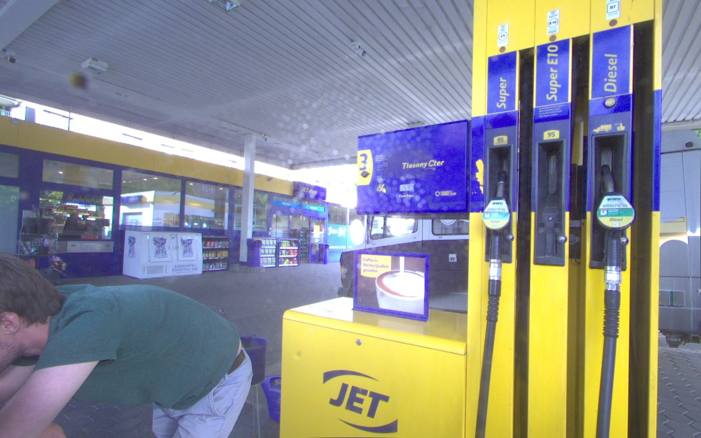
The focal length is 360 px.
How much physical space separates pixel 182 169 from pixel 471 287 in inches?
375

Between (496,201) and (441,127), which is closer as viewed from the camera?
(496,201)

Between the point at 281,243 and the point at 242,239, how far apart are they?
197 cm

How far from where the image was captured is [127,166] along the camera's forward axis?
9.90 m

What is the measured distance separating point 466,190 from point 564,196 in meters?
0.31

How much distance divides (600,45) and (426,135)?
550mm

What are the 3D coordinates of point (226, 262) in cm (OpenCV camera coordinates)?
(-422, 119, 1211)

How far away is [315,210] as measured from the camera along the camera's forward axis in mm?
16881

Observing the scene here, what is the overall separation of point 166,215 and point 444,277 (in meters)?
14.1

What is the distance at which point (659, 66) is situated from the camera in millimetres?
1241

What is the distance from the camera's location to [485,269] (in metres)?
5.05

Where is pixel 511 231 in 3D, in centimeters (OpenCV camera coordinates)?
(52, 2, 115)

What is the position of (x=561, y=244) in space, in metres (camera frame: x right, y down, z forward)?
(0.69, 0.06, 1.18)

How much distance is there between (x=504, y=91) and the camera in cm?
115

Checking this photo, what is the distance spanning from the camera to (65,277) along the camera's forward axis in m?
8.71

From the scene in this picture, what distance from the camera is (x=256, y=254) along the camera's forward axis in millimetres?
12146

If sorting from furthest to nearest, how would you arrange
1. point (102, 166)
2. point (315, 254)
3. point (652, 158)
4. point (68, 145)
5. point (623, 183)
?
point (315, 254)
point (102, 166)
point (68, 145)
point (652, 158)
point (623, 183)

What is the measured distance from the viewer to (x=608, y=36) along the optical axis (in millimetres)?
1016

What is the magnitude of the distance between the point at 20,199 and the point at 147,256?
9.37 feet

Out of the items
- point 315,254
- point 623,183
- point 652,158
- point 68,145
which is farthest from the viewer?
point 315,254

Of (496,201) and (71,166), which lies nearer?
(496,201)

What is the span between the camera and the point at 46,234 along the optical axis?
26.4 feet

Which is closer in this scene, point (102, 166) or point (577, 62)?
point (577, 62)
